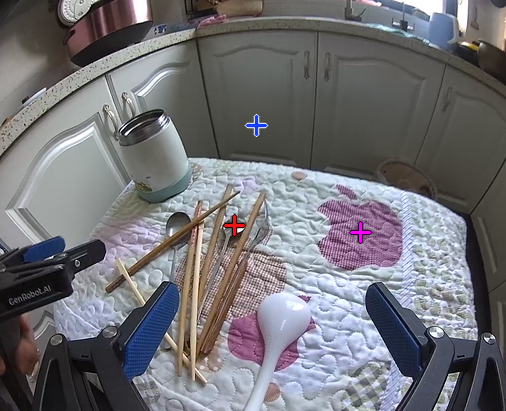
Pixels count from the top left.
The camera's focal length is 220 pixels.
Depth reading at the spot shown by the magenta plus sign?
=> 26.8cm
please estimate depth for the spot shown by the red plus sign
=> 29.6cm
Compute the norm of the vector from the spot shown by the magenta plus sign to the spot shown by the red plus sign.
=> 16.9cm
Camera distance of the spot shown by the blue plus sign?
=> 91.9cm
